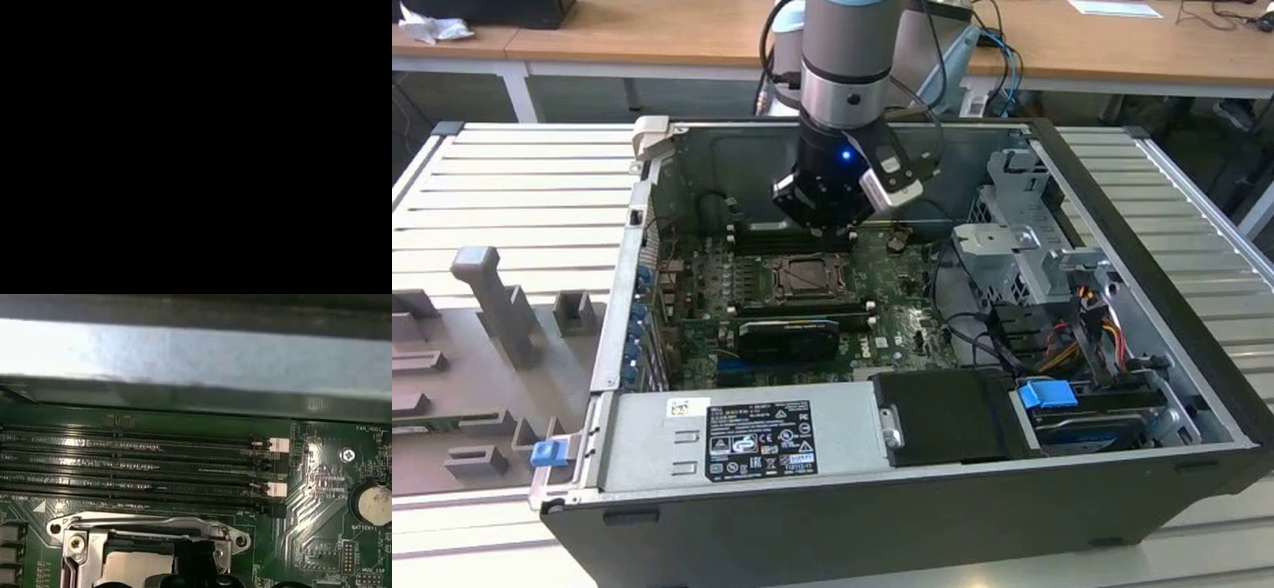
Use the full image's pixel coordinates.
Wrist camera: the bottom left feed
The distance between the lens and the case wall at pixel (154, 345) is 41 millimeters.
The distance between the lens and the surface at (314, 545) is 195 millimeters.
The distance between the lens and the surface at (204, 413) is 189 millimeters.
